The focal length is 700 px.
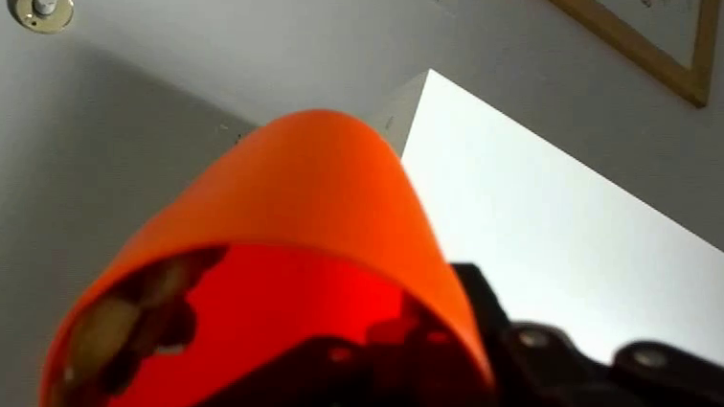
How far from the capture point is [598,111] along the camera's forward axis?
4.885ft

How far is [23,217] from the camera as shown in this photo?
822 millimetres

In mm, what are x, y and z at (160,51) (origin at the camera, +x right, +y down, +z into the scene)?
(-278, -209, 959)

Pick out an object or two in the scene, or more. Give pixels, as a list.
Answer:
- cup (305, 184)

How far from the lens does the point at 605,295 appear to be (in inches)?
35.35

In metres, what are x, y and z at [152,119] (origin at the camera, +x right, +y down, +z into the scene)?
(-0.284, -0.114, 0.939)

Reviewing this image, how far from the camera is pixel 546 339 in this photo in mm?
129

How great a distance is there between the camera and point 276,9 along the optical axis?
107.6 centimetres

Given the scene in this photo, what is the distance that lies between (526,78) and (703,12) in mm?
667

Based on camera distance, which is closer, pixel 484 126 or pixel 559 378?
pixel 559 378

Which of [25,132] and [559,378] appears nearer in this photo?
[559,378]

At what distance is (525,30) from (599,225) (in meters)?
0.603

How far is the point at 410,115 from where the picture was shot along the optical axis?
77.4cm

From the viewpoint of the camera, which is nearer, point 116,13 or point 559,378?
point 559,378

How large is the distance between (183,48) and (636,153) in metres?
1.006

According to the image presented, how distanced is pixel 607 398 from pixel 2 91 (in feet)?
2.898

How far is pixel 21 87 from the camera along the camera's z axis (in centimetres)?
84.5

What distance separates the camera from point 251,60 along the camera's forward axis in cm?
104.0
